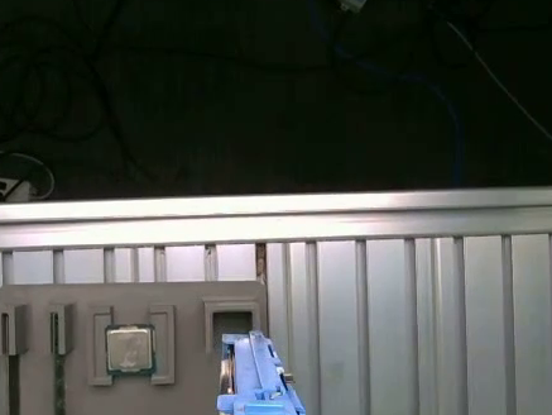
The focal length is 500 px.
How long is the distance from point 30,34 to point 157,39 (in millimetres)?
312

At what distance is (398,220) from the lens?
16.24 inches

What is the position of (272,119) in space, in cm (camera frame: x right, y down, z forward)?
(-1.2, -21.5, 126.5)

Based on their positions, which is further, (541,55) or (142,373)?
(541,55)

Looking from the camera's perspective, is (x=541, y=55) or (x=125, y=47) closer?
(x=125, y=47)

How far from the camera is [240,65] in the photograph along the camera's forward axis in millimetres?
1264

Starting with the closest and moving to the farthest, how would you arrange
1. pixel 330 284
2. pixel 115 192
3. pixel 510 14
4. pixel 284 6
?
pixel 330 284 → pixel 115 192 → pixel 284 6 → pixel 510 14

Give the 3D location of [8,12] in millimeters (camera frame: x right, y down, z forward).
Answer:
(-660, -483, 1206)

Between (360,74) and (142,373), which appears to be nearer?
(142,373)

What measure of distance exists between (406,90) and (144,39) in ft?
2.178

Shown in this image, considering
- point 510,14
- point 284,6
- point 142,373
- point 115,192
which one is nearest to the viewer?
point 142,373

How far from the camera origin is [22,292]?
1.179 feet

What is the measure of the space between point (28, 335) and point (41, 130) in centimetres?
96.2

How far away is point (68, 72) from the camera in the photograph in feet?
3.963

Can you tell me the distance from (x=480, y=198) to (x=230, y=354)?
288 mm

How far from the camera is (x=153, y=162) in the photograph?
1214mm

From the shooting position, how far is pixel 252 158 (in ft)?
4.099

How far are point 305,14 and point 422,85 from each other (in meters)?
0.344

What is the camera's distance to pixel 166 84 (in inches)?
48.61

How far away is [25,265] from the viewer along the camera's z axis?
1.213 feet

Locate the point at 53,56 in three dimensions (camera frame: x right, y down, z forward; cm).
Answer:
(-54.7, -37.2, 120.8)

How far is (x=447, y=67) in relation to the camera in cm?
134.1

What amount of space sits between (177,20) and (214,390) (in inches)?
42.56
